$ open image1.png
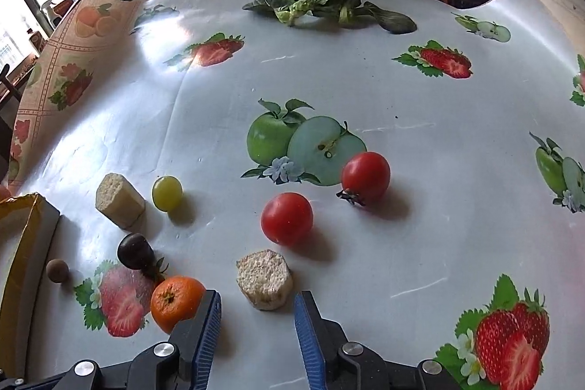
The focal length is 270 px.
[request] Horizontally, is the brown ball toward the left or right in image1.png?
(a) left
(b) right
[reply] a
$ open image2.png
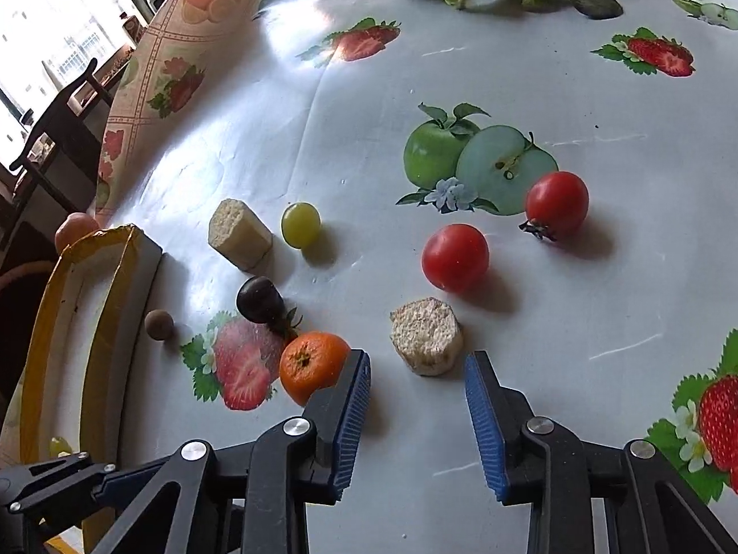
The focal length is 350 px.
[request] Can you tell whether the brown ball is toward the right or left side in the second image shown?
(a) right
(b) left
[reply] b
